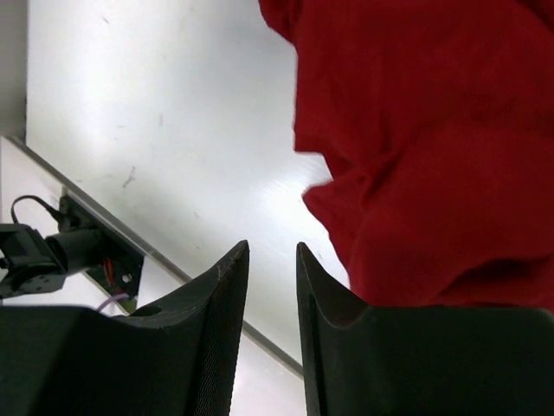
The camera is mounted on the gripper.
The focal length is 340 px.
Seen from the camera, the spot at pixel <492, 90> lies at a depth of 8 inches.
Seen from the camera, the spot at pixel <50, 202> lies at a depth of 22 inches.
Seen from the camera, the spot at pixel <156, 146> lies at a depth of 16 inches.
Seen from the camera, the spot at pixel <286, 321> lies at a depth of 14 inches.
Seen from the camera, the spot at pixel <100, 211> lies at a depth of 20 inches.
